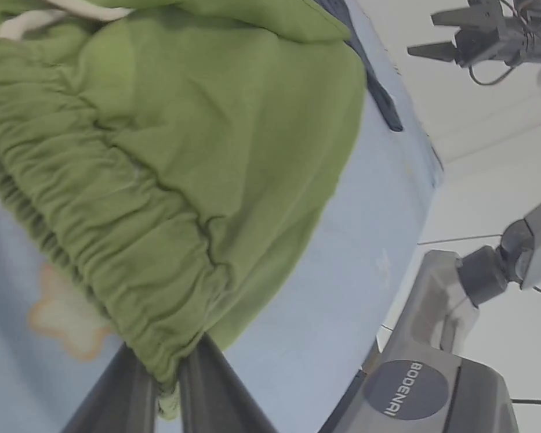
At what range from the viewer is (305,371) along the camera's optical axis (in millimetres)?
190

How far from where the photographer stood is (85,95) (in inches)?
3.56

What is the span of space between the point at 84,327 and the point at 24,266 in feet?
0.104

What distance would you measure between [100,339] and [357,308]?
0.221 m

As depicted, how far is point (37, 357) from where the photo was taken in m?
0.076

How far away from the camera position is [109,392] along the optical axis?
5.8cm

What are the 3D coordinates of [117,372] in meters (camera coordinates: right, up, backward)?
(-0.035, -0.041, -0.064)

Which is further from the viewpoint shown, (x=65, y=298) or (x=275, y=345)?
(x=275, y=345)

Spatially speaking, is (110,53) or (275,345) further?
(275,345)

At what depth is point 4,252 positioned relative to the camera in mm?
73

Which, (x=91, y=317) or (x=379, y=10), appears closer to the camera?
(x=91, y=317)

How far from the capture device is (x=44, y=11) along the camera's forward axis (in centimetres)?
8.0

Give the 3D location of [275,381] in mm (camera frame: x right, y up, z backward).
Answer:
(7, -94, -166)

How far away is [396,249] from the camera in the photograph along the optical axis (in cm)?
39.3

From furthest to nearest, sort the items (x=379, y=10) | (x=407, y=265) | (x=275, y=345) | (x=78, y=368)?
(x=379, y=10) > (x=407, y=265) > (x=275, y=345) > (x=78, y=368)

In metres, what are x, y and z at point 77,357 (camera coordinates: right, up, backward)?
(-0.064, -0.053, -0.087)

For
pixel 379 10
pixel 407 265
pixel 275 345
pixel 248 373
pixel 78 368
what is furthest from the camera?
pixel 379 10

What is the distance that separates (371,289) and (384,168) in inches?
8.10

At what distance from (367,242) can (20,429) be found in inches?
12.19

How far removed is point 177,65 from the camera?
0.139m

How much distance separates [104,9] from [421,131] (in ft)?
2.985

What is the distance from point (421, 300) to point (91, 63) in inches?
18.49

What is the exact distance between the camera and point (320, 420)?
19.6 centimetres
